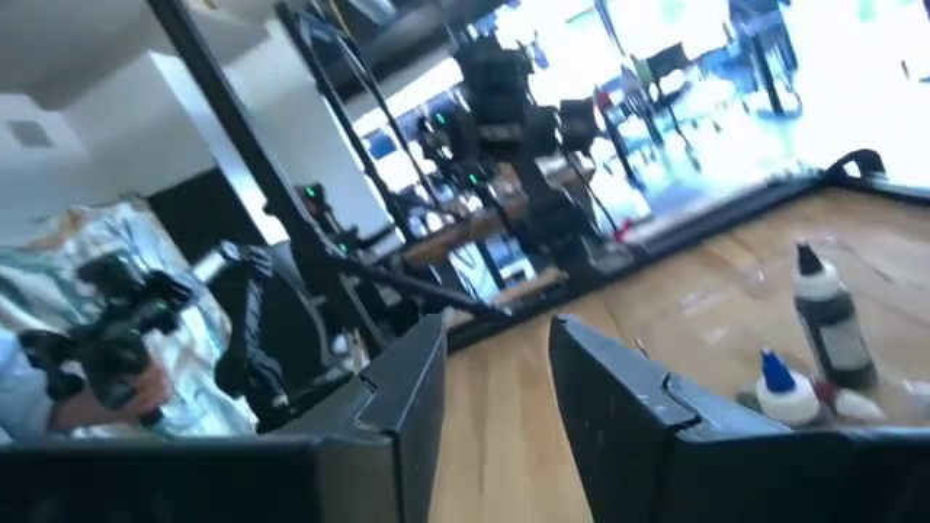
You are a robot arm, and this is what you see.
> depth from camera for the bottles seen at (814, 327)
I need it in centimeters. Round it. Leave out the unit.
35
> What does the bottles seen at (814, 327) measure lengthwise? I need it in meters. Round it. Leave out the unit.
0.12
